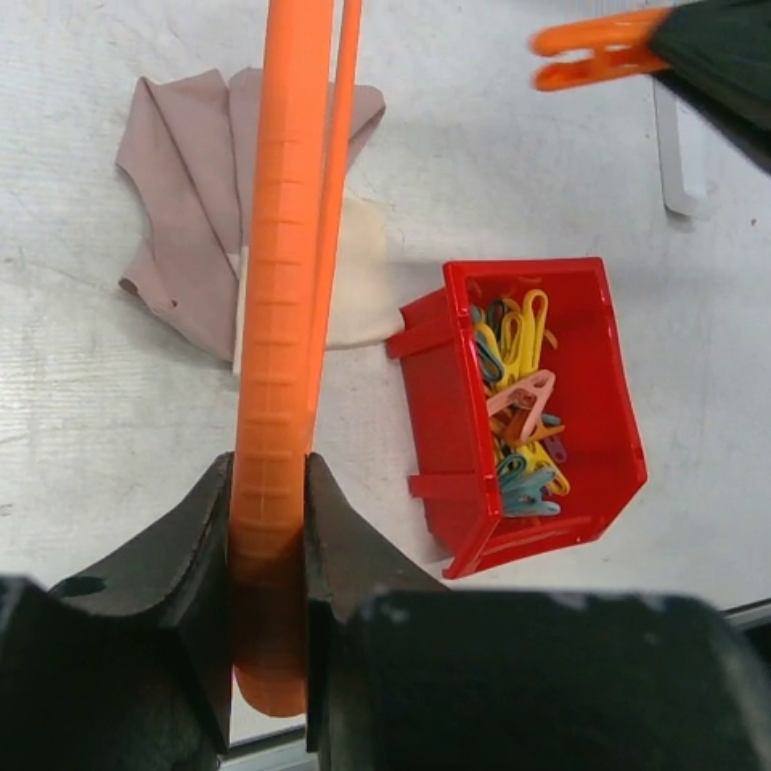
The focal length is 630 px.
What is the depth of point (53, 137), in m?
0.351
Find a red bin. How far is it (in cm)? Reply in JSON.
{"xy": [604, 466], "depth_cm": 39.7}
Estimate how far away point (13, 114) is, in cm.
34.5
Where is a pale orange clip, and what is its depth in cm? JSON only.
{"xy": [615, 40], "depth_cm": 23.0}
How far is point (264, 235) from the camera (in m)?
0.093
